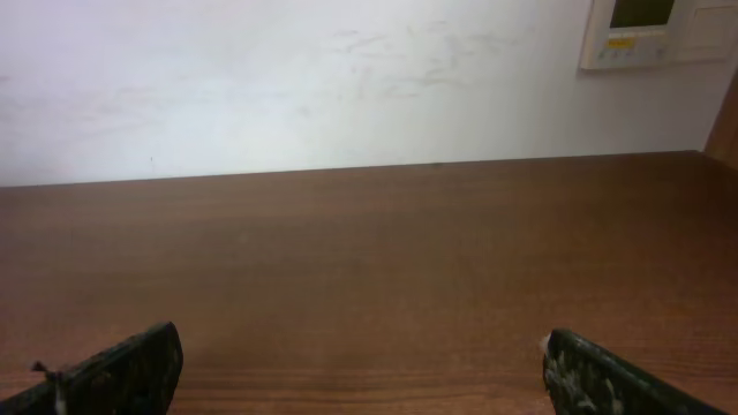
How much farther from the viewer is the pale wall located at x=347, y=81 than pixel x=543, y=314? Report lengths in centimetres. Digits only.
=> 23.6
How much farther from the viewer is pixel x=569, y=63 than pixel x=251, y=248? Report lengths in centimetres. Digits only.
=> 11.9
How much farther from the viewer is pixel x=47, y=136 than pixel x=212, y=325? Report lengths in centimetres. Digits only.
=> 25.7
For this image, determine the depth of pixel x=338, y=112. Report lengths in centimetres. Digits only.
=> 58.8
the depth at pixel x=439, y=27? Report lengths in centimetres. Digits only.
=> 53.1
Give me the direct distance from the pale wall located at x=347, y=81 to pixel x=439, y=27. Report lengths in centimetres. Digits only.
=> 15.2
